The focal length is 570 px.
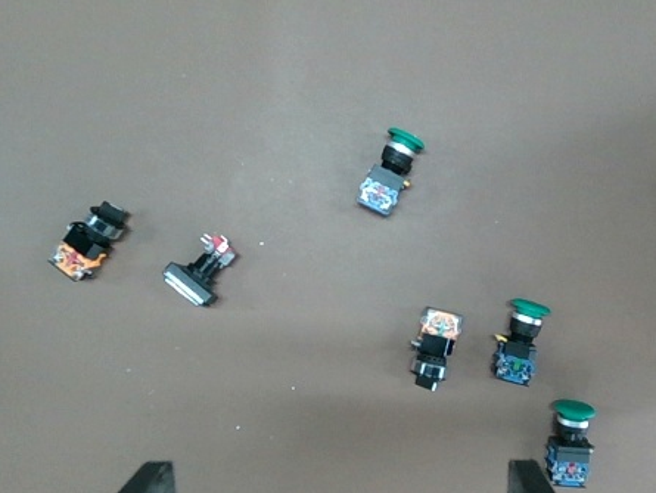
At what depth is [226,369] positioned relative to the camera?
1.858ft

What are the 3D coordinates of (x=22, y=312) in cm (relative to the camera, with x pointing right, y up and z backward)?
(-29.7, -6.5, -58.2)

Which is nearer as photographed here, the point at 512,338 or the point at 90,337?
the point at 512,338

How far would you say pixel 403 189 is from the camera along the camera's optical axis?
553 mm

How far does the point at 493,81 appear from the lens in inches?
21.58

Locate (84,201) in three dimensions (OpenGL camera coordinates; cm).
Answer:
(-23.5, 4.3, -57.8)

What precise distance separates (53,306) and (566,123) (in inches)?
20.97

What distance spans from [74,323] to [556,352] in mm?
475

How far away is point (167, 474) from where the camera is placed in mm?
150

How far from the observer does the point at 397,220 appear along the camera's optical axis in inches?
21.83

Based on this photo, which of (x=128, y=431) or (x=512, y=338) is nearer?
(x=512, y=338)

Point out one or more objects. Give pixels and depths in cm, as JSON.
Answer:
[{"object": "green-capped buttons", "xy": [531, 338], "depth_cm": 52.4}]

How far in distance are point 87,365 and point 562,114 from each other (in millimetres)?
526

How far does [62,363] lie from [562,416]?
49.1 centimetres

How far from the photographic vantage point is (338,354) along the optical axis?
1.830 ft

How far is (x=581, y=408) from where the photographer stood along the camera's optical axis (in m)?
0.52

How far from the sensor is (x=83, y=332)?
22.73 inches
